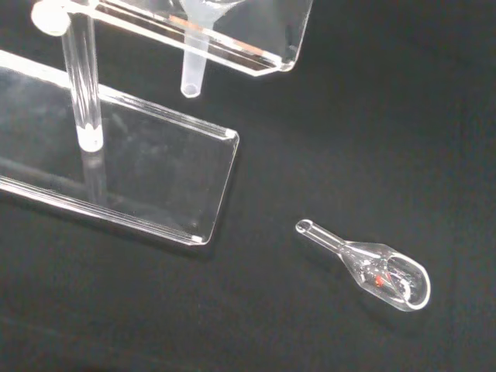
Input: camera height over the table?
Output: approx. 32.1 centimetres
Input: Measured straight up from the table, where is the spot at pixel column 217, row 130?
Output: approx. 0.0 centimetres
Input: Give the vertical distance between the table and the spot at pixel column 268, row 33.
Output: approx. 19.0 centimetres
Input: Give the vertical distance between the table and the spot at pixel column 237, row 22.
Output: approx. 19.0 centimetres
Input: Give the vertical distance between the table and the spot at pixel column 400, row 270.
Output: approx. 1.5 centimetres
